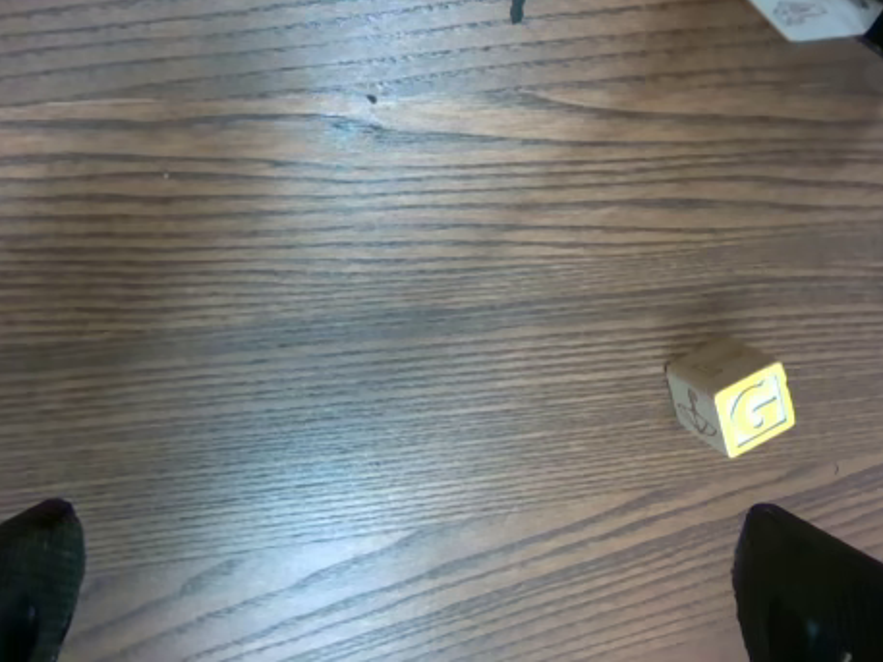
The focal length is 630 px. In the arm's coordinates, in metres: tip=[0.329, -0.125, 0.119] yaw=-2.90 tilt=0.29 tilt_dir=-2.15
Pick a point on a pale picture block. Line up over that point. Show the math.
Pale picture block: at (727, 381)
Going straight down, the gripper lands at: (318, 319)
Error right in the image ≈ 0.145 m
Error up in the image ≈ -0.023 m
Image right, in the arm's axes = (cos(yaw), sin(yaw)) = (cos(-2.90), sin(-2.90)) = (-0.971, -0.239)
Image up, in the arm's axes = (-sin(yaw), cos(yaw)) = (0.239, -0.971)
Move = error right × image right + error up × image up = 0.145 × (-0.971, -0.239) + (-0.023) × (0.239, -0.971) = (-0.146, -0.012) m
Goal = tip + move = (0.329, -0.125) + (-0.146, -0.012) = (0.183, -0.137) m
Length of the move = √((-0.146)² + (-0.012)²) = 0.146 m
Lined up before the move (within 0.02 m)? 0.146 ≥ 0.02, so no
